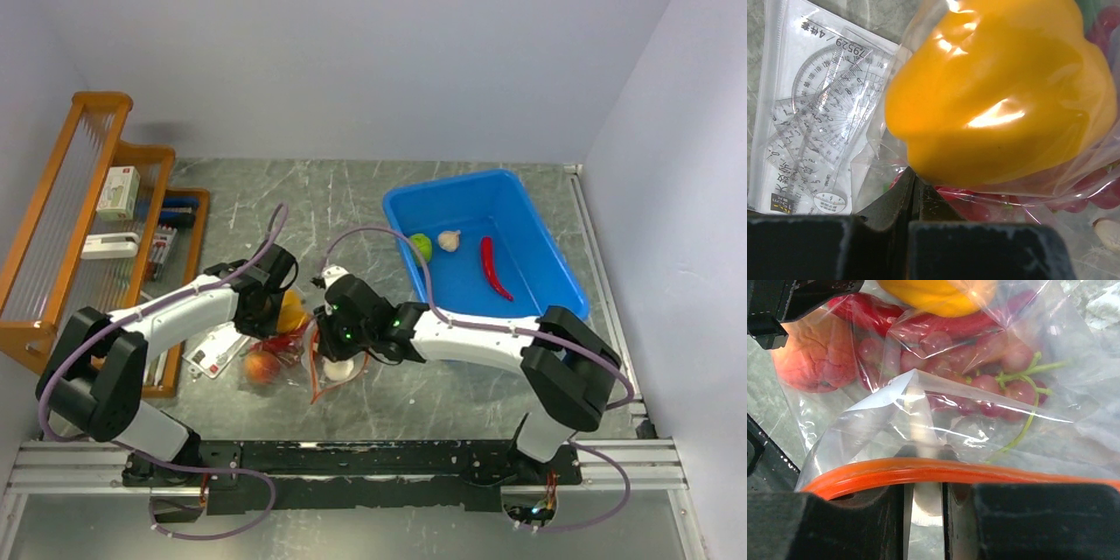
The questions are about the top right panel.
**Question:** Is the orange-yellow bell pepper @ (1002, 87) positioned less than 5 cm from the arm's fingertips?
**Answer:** No.

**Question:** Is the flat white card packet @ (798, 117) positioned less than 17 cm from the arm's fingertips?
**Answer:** Yes.

